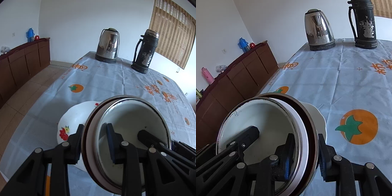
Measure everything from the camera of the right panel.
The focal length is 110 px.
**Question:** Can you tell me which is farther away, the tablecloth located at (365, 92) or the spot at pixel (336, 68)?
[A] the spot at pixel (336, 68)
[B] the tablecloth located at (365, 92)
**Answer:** [A]

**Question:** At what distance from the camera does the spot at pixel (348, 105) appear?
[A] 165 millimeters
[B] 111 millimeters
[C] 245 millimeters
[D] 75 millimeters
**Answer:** [C]

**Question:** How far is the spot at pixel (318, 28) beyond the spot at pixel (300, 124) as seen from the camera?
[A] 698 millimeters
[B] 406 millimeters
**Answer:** [B]

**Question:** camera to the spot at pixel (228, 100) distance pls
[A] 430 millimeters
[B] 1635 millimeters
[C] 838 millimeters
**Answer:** [B]

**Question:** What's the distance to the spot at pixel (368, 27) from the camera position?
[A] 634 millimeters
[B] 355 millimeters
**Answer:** [B]

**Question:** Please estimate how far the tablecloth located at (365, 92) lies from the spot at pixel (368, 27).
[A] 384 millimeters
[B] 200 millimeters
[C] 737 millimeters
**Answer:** [A]

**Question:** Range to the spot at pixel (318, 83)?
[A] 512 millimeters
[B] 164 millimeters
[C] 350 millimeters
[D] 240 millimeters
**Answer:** [C]

